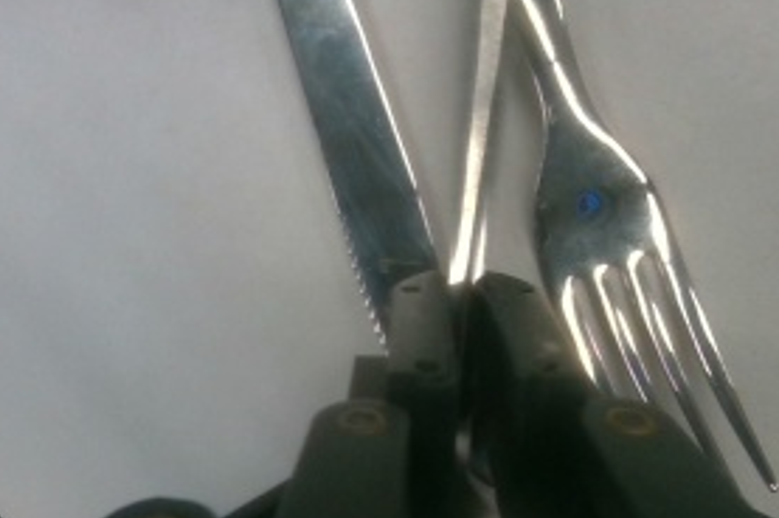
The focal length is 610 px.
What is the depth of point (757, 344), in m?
0.109
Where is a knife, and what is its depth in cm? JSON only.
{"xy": [375, 198], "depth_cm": 11.5}
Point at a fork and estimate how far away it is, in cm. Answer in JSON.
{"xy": [608, 257], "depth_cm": 11.1}
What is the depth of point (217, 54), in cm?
12.1
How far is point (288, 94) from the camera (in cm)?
11.9
